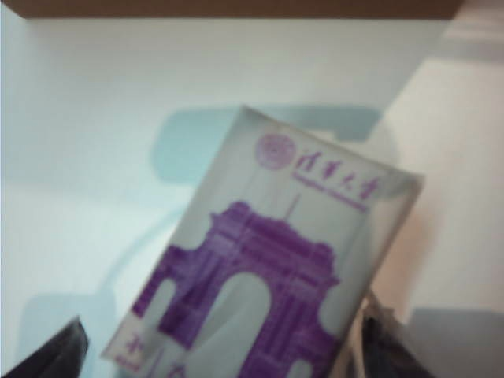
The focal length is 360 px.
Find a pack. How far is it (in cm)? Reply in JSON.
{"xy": [272, 276], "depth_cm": 8.6}
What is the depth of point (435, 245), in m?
0.11
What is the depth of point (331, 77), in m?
0.13
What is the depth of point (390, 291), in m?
0.11
